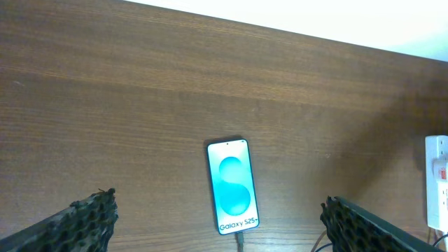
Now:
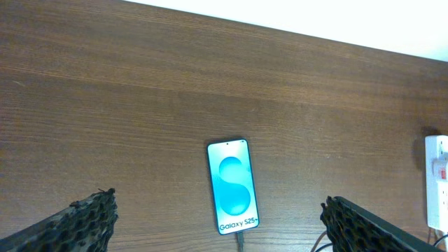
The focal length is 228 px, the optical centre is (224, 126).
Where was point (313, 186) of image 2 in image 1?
[313, 186]
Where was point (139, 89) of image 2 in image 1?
[139, 90]
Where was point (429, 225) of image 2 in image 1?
[429, 225]
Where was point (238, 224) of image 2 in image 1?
[238, 224]
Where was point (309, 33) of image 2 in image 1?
[310, 33]
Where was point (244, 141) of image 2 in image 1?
[244, 141]
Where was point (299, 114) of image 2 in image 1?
[299, 114]
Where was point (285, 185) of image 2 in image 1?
[286, 186]
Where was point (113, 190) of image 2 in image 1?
[113, 190]
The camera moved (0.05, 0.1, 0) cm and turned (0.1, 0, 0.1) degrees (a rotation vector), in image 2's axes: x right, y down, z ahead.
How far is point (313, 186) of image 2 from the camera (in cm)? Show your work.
In image 1: (313, 186)
Lens distortion: small
With the camera's turn undone = (313, 186) rotated by (-0.1, 0, -0.1) degrees = (313, 186)
Disparity in x = 313 - 313 = 0 px, too small to triangulate
Depth by eye ≈ 44.5 cm
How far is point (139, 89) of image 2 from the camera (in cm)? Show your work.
In image 1: (139, 90)
Lens distortion: small
With the camera's turn undone = (139, 90) rotated by (-0.1, 0, -0.1) degrees = (139, 91)
Disparity in y = 91 - 89 = 2 px, too small to triangulate
Depth by eye ≈ 38.4 cm
